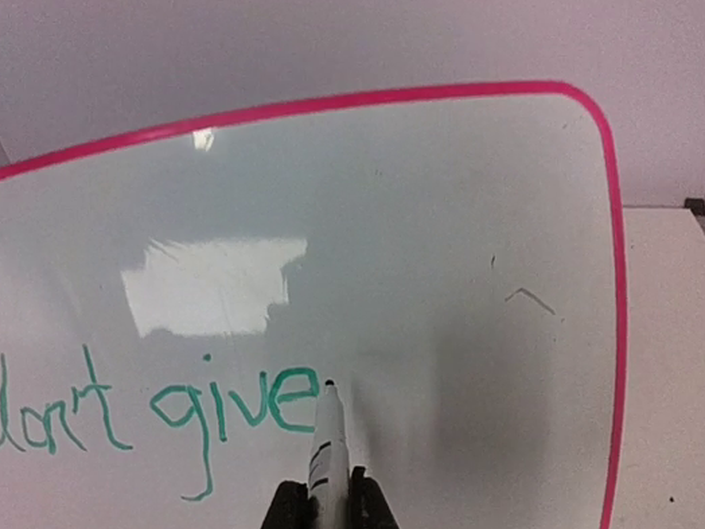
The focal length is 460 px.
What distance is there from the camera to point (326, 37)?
19.02 inches

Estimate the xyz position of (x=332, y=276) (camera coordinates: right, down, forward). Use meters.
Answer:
(-0.007, 0.004, 0.164)

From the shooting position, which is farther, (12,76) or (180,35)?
(12,76)

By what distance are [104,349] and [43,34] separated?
0.64 meters

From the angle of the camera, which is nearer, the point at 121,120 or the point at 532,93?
the point at 532,93

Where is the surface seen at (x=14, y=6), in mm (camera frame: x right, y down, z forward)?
(-505, -397, 497)

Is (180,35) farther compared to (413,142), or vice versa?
(180,35)

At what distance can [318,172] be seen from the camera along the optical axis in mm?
160

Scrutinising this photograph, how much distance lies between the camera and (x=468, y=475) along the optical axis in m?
0.17

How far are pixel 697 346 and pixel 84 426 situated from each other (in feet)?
1.51

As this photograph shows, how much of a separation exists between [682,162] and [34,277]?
25.45 inches

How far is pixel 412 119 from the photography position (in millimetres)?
159

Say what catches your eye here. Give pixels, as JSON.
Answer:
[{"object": "white marker", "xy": [328, 442]}]

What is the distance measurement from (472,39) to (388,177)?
0.38 m

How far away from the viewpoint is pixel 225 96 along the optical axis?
0.56 meters

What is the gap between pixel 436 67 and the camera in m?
0.48

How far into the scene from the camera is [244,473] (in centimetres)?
17.0

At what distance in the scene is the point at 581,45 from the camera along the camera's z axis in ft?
1.39
